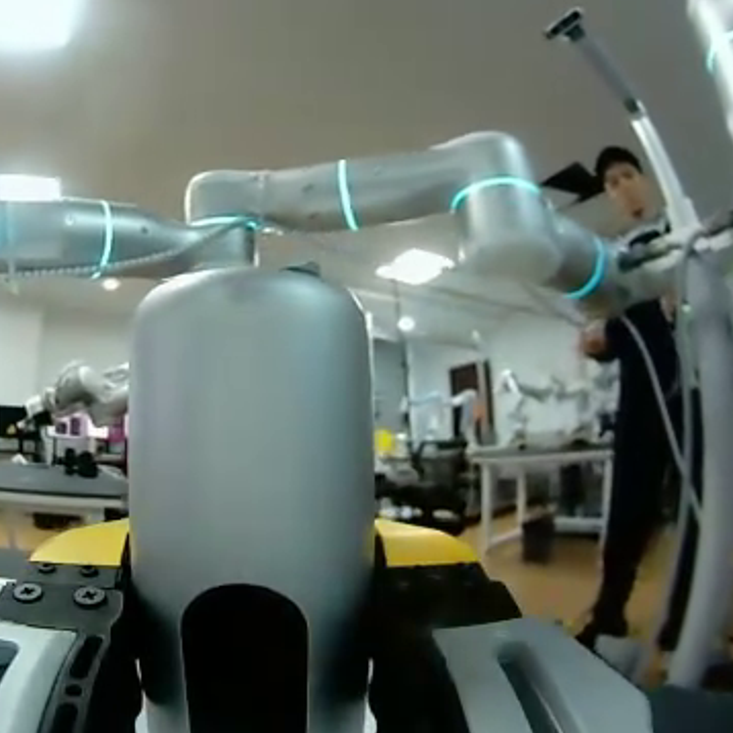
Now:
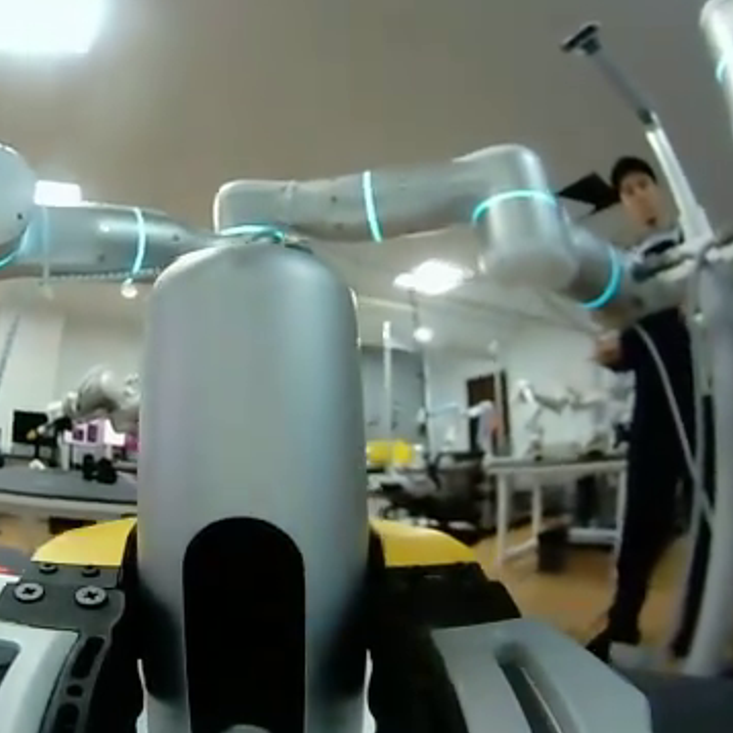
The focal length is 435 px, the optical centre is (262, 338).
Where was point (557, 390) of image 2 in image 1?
[542, 379]
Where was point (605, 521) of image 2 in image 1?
[590, 509]
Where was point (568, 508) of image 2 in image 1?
[552, 497]
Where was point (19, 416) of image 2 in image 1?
[1, 410]
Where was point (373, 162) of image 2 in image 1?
[350, 152]
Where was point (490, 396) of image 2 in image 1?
[473, 385]
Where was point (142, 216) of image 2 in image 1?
[110, 208]
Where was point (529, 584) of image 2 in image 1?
[514, 574]
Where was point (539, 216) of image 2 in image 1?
[521, 205]
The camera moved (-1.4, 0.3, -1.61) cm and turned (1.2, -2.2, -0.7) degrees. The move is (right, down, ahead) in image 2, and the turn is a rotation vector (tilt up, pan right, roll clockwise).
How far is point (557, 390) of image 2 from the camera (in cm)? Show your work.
Same point in image 1: (542, 379)
Lens distortion: too large to triangulate
Estimated depth ≈ 322.1 cm
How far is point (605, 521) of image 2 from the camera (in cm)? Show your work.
Same point in image 1: (590, 509)
Lens distortion: too large to triangulate
Estimated depth ≈ 219.6 cm
